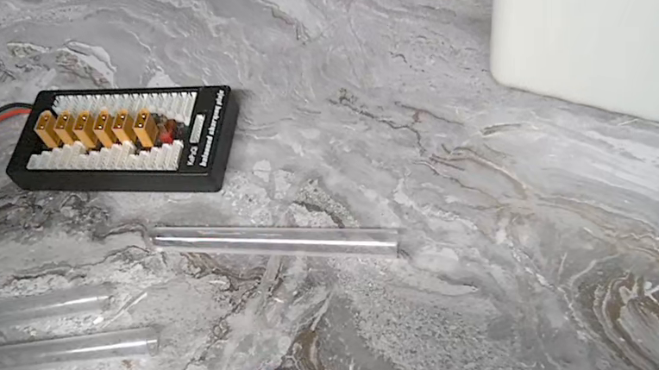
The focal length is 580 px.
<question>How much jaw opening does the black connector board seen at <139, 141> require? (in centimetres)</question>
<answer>6.9cm</answer>
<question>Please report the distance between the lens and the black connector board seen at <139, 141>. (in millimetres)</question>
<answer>374mm</answer>
